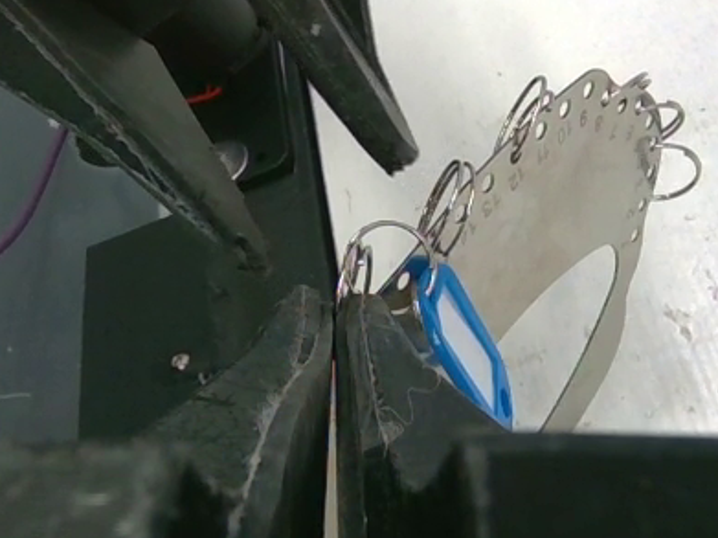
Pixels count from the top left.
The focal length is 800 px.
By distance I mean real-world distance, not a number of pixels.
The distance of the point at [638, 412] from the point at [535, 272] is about 129 mm.
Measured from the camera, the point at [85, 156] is 462 mm away.
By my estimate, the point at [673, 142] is 334 mm from the camera.
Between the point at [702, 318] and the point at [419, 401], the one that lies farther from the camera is the point at [702, 318].
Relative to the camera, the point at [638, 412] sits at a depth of 289 mm.
